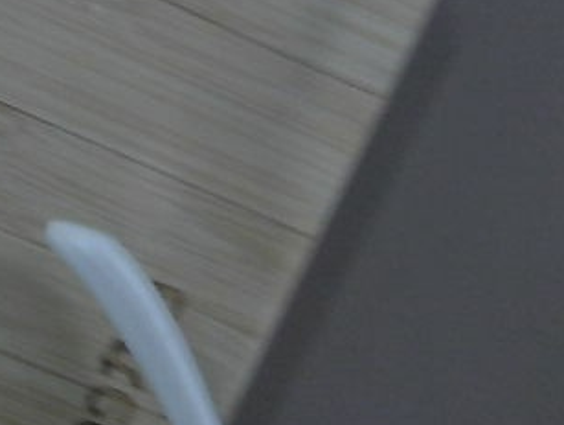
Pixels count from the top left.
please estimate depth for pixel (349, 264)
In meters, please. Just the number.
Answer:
0.187
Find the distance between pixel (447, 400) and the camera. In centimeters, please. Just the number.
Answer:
19.4
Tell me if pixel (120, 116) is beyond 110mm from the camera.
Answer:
yes
